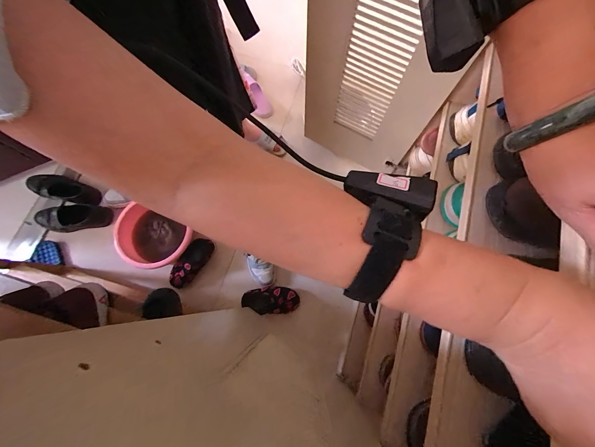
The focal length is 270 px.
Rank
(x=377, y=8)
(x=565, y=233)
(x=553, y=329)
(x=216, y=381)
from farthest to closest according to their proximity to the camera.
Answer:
1. (x=216, y=381)
2. (x=377, y=8)
3. (x=565, y=233)
4. (x=553, y=329)

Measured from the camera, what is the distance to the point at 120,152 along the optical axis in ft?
0.489

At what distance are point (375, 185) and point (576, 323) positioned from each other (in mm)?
139

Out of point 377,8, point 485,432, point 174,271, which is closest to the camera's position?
point 485,432

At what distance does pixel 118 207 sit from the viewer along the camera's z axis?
0.987m

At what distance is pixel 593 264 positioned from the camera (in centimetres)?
19.8

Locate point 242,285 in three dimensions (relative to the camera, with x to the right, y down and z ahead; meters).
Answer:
(-0.194, 0.218, 0.940)

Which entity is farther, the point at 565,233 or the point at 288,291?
the point at 288,291

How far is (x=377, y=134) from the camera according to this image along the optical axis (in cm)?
81.3

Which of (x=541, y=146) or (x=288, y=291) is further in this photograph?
(x=288, y=291)

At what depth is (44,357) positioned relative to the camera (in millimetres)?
302

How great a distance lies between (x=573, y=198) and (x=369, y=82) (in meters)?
0.598

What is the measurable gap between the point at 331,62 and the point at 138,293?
0.978 meters

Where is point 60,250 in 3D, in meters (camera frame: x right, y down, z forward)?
(-0.868, 0.099, 0.971)

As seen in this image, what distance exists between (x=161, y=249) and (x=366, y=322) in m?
0.761

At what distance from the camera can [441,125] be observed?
603 mm

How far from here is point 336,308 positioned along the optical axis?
99.9 cm

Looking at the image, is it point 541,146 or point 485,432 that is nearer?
point 541,146

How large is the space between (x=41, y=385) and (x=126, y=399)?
0.760 feet

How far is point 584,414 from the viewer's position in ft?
0.458

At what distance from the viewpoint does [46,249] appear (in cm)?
96.3

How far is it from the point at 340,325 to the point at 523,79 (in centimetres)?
90.5

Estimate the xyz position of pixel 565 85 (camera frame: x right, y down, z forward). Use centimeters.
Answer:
(17.7, -9.0, 17.4)
